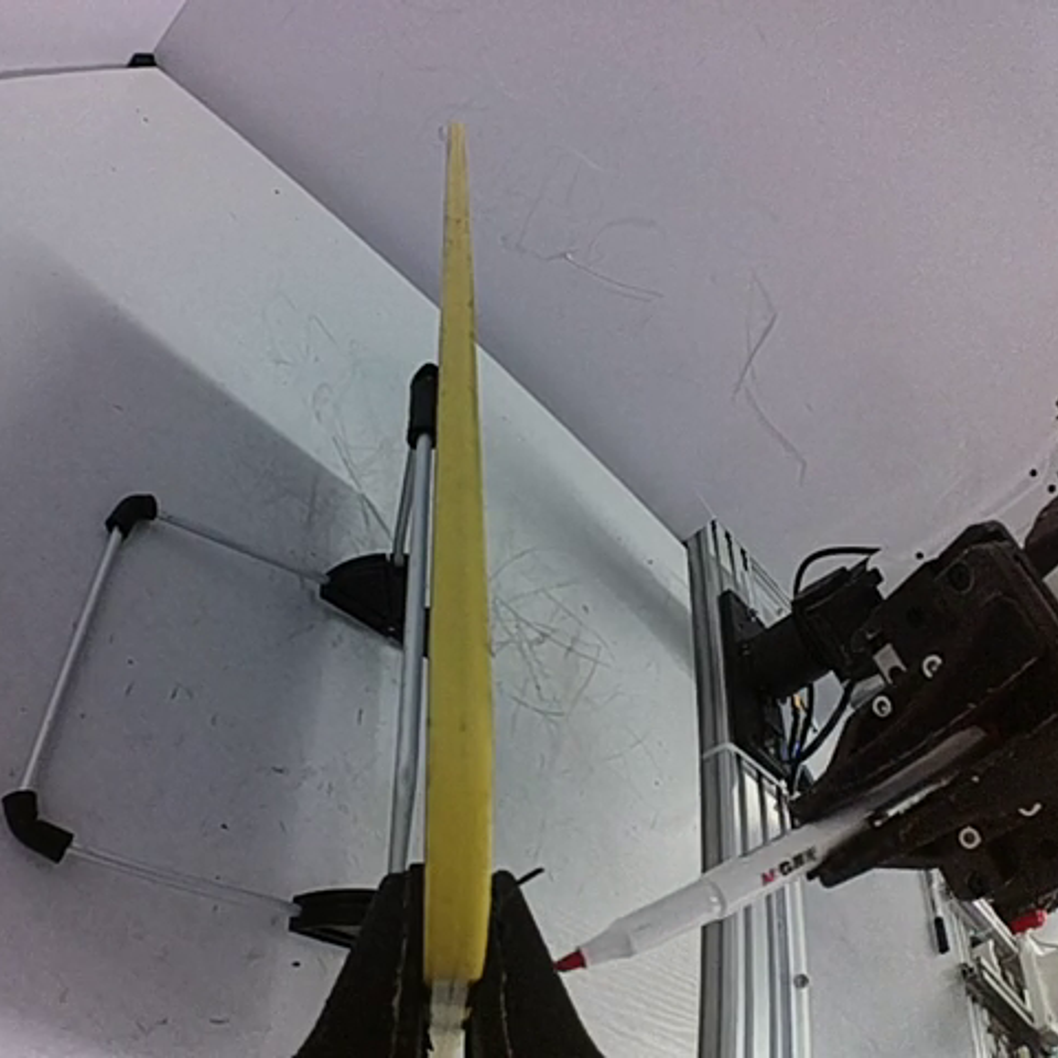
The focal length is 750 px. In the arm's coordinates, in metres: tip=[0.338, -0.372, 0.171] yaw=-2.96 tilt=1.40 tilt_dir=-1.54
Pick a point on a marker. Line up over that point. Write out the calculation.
Marker: pixel (746, 880)
Going straight down, the gripper lands at: (107, 1021)
Offset right in the image: about 0.063 m
Offset up in the image: about 0.013 m
Image right, in the arm's axes = (cos(yaw), sin(yaw)) = (cos(-2.96), sin(-2.96)) = (-0.984, -0.181)
Image up, in the arm's axes = (-sin(yaw), cos(yaw)) = (0.181, -0.984)
Move = offset right * image right + offset up * image up = 0.063 * (-0.984, -0.181) + 0.013 * (0.181, -0.984) = (-0.060, -0.024) m
Goal = tip + move = (0.338, -0.372) + (-0.060, -0.024) = (0.278, -0.396) m
Distance to move = sqrt((-0.060)^2 + (-0.024)^2) = 0.065 m
Lined up already (within 0.02 m)? 0.065 >= 0.02, so no
